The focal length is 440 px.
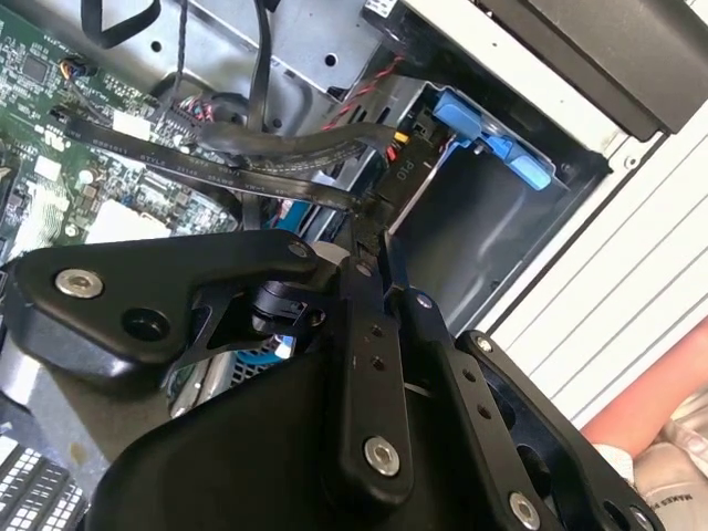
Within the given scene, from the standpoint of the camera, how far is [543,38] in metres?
0.123

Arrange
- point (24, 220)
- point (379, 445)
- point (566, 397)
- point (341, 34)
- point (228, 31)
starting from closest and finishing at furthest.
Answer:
point (379, 445) → point (341, 34) → point (228, 31) → point (24, 220) → point (566, 397)

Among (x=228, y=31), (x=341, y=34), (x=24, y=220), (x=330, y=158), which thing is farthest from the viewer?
(x=24, y=220)

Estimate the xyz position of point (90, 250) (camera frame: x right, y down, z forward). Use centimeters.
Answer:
(-4.6, -0.3, 7.7)

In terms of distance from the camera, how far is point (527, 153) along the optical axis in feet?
0.494

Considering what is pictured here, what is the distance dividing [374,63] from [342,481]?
6.83 inches

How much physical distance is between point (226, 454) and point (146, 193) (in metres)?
0.260

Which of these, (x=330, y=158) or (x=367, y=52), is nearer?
(x=330, y=158)

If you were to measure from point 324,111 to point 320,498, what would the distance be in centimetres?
25.6

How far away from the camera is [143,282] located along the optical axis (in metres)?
0.077

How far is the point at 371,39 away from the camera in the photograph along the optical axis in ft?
0.599

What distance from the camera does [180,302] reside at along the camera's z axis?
7.7 centimetres

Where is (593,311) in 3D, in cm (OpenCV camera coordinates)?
(20.8, 4.0, 37.7)

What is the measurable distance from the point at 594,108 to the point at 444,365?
0.318ft

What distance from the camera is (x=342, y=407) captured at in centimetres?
7.1

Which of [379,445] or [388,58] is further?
[388,58]

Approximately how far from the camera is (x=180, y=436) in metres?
0.062

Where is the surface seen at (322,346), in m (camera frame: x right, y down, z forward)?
(-0.007, 0.019, 0.101)

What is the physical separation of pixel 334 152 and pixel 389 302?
0.055 metres

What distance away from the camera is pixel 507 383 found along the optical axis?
0.344 ft

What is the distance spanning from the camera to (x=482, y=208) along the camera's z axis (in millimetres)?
215

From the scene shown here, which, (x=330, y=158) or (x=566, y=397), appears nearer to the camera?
(x=330, y=158)

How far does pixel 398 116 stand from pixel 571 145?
0.058 m
